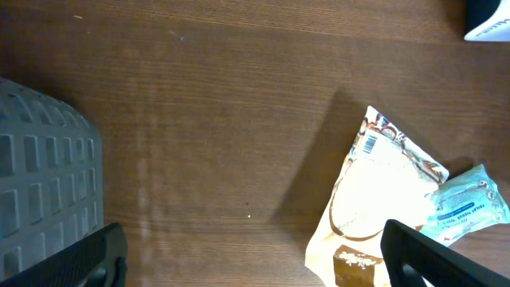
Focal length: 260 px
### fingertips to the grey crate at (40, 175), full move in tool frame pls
Left 17 centimeters / down 4 centimeters / forward 10 centimeters

